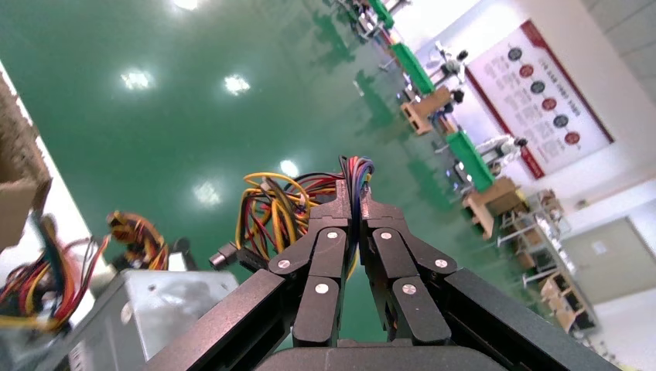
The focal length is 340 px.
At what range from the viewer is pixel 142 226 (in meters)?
0.45

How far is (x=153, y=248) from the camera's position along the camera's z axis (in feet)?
1.47

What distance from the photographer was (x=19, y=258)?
0.54 m

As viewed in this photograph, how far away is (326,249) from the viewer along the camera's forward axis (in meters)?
0.11

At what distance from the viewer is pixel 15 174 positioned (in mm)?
421

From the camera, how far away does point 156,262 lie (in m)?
0.44

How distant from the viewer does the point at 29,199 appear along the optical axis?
408 mm

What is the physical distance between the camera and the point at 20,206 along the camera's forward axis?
1.332 feet

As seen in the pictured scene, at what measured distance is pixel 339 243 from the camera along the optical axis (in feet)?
0.37

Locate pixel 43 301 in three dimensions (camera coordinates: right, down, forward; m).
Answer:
(-0.300, 0.118, 0.350)
